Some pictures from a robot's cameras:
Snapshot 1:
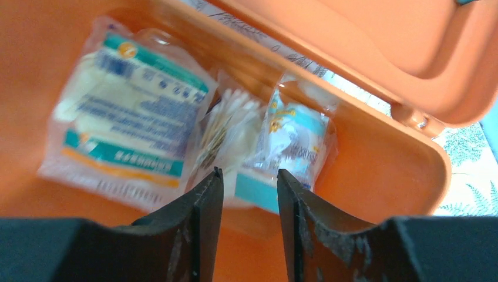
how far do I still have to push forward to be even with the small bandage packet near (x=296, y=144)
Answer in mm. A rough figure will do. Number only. 45
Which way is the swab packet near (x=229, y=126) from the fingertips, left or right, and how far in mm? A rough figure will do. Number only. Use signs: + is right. -17
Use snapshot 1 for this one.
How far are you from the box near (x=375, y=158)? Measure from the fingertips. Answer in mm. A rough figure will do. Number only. 93
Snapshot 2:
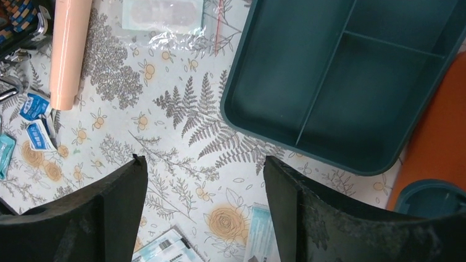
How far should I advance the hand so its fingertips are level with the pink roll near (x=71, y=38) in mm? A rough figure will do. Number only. 174
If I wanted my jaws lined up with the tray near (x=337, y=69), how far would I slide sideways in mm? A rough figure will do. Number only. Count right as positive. 119
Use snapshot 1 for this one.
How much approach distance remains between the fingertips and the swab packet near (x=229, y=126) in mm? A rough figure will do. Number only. 57
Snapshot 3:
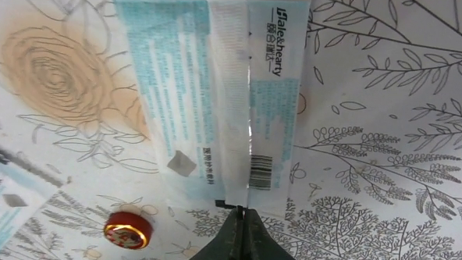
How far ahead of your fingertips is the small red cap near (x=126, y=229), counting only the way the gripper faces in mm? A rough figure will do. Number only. 11
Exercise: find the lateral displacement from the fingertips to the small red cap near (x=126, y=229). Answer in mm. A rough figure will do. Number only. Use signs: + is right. -63
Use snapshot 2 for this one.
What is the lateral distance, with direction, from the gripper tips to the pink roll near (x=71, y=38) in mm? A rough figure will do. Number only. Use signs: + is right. -145
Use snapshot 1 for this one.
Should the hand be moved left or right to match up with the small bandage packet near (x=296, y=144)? right
